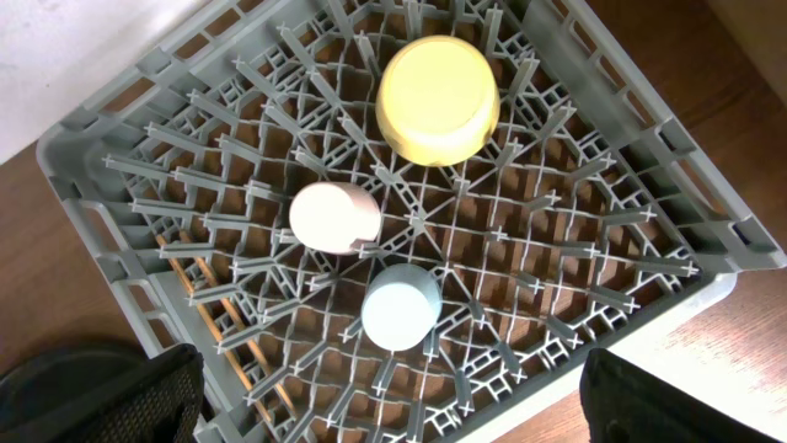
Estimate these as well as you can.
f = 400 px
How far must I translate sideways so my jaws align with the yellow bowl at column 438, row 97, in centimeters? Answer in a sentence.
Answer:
To be in line with the yellow bowl at column 438, row 97, the fingertips should slide 4.0 cm to the right.
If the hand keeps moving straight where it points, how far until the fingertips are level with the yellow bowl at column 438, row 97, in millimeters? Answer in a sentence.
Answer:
Only counting the approach direction, the yellow bowl at column 438, row 97 is forward of the fingertip plane by 287 mm.
